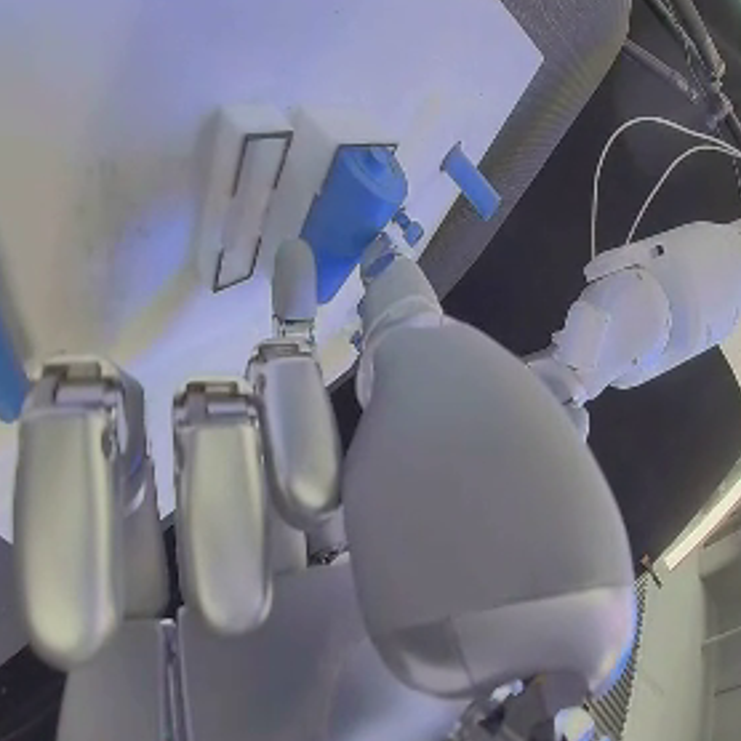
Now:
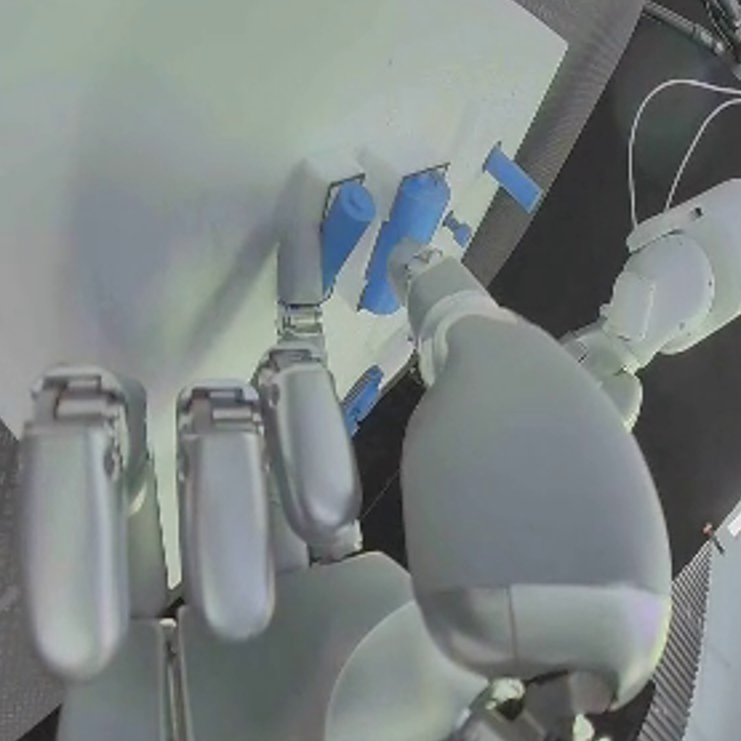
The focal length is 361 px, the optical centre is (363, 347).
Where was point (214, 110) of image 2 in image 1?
[110, 26]
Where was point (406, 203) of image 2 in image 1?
[343, 180]
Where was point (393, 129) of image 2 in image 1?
[336, 95]
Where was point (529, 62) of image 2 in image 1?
[500, 63]
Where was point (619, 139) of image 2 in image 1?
[586, 170]
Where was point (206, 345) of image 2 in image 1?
[100, 312]
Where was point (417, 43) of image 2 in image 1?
[371, 1]
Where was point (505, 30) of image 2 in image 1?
[476, 18]
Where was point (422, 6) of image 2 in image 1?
out of view
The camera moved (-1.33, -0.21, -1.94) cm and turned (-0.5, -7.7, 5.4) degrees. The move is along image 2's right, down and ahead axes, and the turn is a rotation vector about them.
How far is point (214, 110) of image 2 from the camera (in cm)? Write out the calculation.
Match in image 1: (110, 26)
Lens distortion: too large to triangulate
Estimated depth: about 7.9 cm
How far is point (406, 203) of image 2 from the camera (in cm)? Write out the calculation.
Match in image 1: (343, 180)
Lens distortion: too large to triangulate
Estimated depth: about 14.1 cm
